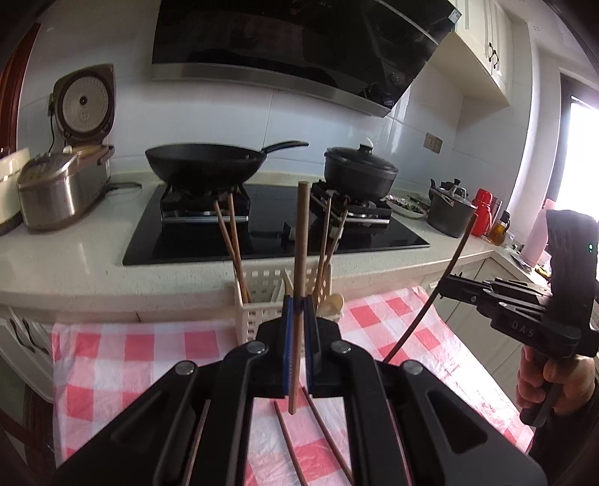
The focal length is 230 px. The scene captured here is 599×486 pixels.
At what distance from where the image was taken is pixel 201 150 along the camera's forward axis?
1.999 ft

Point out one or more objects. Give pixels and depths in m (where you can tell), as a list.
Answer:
- stone counter [93, 276]
- wok [205, 164]: 0.393 m
- light brown chopstick [301, 243]
- rice cooker [63, 190]
- wooden spoon [333, 303]: 0.322 m

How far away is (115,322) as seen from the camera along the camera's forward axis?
1.018 ft

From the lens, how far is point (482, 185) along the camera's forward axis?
3.449 feet

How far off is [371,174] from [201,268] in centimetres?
49.4

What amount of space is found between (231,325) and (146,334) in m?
0.163

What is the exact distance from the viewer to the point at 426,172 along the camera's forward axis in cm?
121.4

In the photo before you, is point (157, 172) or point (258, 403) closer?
point (258, 403)

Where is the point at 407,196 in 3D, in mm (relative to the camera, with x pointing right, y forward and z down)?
(600, 1141, -277)

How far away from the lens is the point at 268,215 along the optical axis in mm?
593

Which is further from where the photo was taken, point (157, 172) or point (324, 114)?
point (324, 114)

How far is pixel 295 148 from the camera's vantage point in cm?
87.0

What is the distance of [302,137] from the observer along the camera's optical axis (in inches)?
33.57

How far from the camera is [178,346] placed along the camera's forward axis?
0.322 m

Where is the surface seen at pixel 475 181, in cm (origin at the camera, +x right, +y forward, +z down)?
(111.2, 109.2, -40.9)

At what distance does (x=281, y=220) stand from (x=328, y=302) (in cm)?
30.1

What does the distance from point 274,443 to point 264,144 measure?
2.918 ft

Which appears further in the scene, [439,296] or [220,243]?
[439,296]
